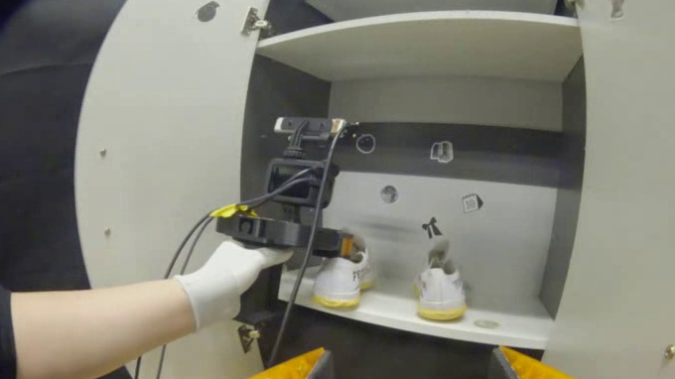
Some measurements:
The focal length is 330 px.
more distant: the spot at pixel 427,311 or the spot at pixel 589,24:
the spot at pixel 427,311
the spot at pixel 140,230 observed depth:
33.9 cm
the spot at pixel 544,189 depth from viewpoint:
51.6 cm
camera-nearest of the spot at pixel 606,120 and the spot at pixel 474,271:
the spot at pixel 606,120
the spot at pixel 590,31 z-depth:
21.2 cm
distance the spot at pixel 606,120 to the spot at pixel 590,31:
12.7 cm
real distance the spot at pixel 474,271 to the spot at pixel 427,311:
27.3 cm
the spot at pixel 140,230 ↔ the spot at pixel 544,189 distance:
67.1 cm
